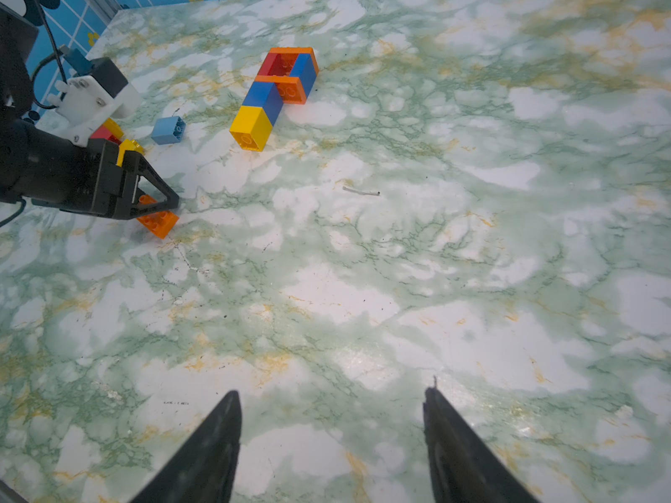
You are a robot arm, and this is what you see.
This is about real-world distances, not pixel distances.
Query: Please compute the straight-line distance between the spot at (417,417) and the spot at (241,366). No need to be exact.
Result: 16 cm
Query: Say the depth of the spot at (371,206). No need to be exact.
Result: 30 cm
Query: closer to camera: the spot at (241,366) or the spot at (580,87)?
Result: the spot at (241,366)
Query: I'm wondering how far the spot at (142,286) is from the spot at (128,350). No need to be exact.
Result: 7 cm
